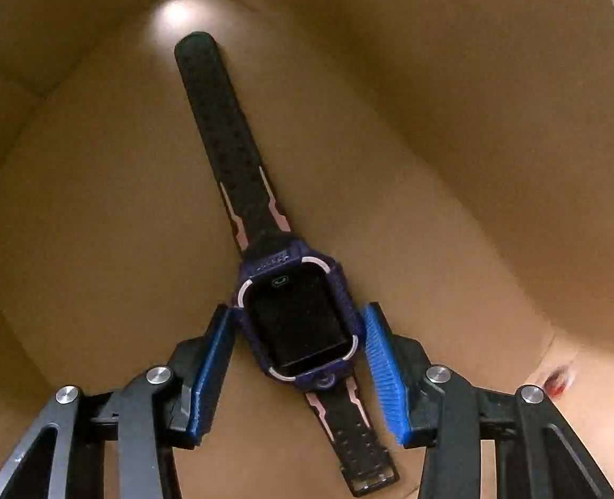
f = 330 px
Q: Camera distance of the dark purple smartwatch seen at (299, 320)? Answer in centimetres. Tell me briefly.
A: The dark purple smartwatch seen at (299, 320) is at a depth of 11.0 centimetres.
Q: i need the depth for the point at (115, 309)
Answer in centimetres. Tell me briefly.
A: The camera is separated from the point at (115, 309) by 12.2 centimetres.
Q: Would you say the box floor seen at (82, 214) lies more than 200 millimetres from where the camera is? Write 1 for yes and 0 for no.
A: 0
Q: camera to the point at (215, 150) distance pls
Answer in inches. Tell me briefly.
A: Looking through the camera, the point at (215, 150) is about 4.7 inches away.
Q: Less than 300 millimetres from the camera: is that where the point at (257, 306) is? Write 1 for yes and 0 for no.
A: 1
